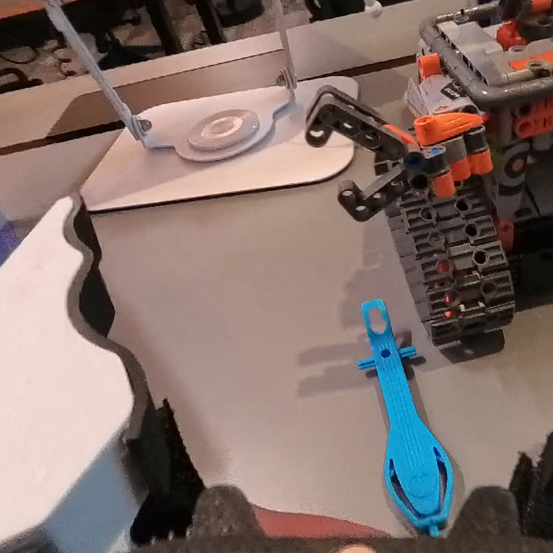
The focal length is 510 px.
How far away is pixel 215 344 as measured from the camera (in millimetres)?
287

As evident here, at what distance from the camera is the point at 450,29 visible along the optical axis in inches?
8.50

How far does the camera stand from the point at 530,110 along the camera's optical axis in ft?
0.571

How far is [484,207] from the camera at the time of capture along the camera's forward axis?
20.9cm

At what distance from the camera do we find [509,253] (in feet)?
0.722

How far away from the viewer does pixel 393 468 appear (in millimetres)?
202

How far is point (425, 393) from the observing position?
226mm

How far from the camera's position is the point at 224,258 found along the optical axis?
334 mm

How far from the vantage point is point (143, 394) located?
0.081 m

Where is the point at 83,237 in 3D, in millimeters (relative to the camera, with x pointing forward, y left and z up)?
(124, 42, 10)
